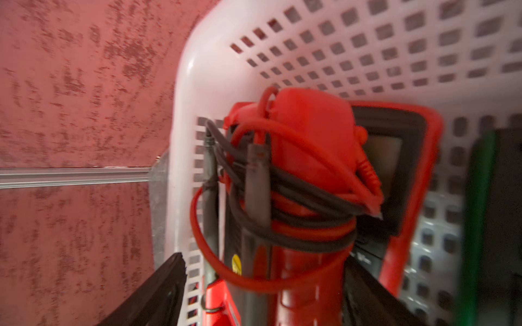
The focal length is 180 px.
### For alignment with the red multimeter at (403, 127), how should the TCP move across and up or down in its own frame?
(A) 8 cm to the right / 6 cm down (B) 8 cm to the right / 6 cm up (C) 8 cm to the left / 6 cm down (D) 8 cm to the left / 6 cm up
B

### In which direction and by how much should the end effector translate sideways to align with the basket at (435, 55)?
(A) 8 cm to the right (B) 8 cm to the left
A

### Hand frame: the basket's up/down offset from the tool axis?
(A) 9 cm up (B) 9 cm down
A

